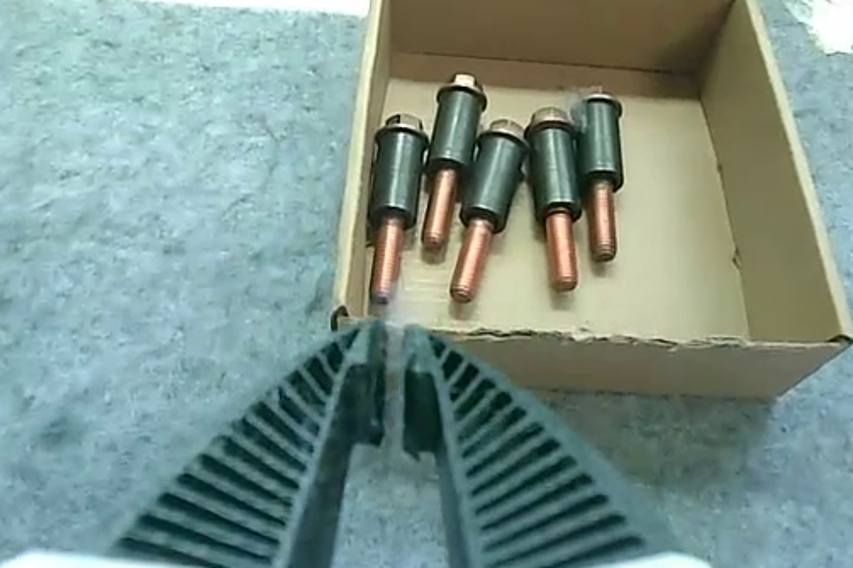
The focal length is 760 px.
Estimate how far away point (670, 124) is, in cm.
33.1
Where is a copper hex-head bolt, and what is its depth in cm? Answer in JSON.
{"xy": [462, 99], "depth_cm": 30.6}
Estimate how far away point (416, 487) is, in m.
0.242
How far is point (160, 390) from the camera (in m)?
0.251
